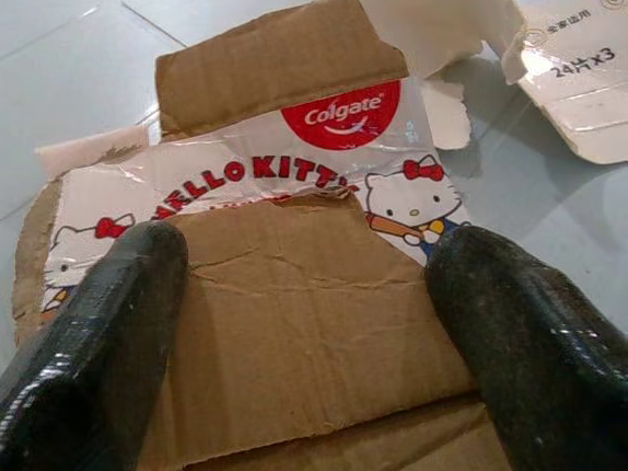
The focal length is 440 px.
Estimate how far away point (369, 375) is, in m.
0.09
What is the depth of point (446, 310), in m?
0.09
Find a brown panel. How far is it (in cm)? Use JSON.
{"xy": [300, 318], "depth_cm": 9.7}
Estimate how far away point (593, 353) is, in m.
0.06
